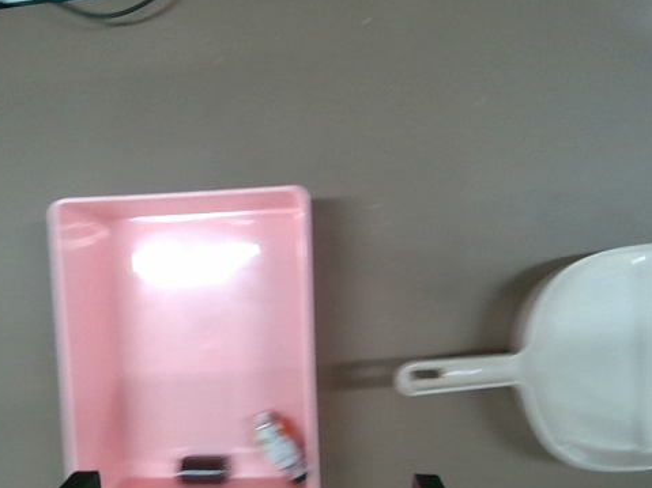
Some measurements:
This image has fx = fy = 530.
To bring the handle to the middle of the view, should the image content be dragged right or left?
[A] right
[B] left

[B] left

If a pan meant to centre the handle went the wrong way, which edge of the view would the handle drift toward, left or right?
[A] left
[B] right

[B] right

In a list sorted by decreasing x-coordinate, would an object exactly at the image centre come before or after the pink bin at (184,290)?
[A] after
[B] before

[B] before

